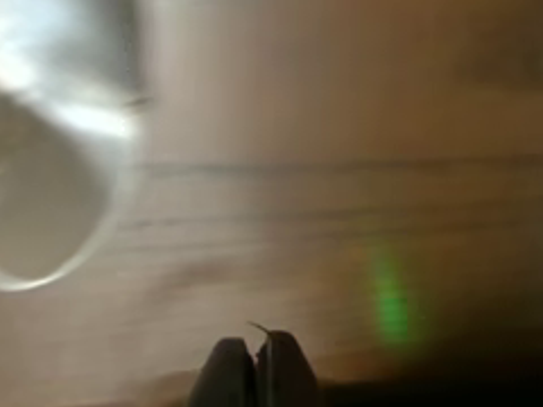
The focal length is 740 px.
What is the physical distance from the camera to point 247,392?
0.079 metres

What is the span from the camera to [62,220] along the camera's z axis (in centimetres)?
16.6

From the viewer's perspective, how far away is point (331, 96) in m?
0.149

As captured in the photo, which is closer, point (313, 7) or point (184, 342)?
point (313, 7)

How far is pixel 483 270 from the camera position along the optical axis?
0.218 meters

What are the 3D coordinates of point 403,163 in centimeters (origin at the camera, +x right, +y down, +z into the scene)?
(3.1, -1.0, 17.1)

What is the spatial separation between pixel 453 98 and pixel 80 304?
10.9cm

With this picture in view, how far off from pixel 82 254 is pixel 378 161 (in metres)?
0.074

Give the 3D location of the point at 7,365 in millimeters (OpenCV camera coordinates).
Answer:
(-76, 46, 216)

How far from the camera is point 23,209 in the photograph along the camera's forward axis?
0.528 feet

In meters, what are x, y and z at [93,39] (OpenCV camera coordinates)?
(-0.031, -0.029, 0.127)

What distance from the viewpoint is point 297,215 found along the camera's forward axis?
181 mm

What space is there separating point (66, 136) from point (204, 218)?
0.042 metres

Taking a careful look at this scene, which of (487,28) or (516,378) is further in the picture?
(516,378)

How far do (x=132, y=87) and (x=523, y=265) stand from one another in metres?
0.137

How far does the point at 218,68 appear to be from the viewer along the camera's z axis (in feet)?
0.452

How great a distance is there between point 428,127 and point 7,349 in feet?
0.431

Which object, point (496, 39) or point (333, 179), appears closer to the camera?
point (496, 39)

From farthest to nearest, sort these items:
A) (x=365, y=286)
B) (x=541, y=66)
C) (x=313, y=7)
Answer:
(x=365, y=286)
(x=541, y=66)
(x=313, y=7)

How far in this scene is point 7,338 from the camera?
0.204 m

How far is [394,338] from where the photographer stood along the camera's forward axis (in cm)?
24.4

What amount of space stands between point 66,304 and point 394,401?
14.2cm

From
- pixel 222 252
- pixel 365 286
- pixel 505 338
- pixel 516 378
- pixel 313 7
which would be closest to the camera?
pixel 313 7
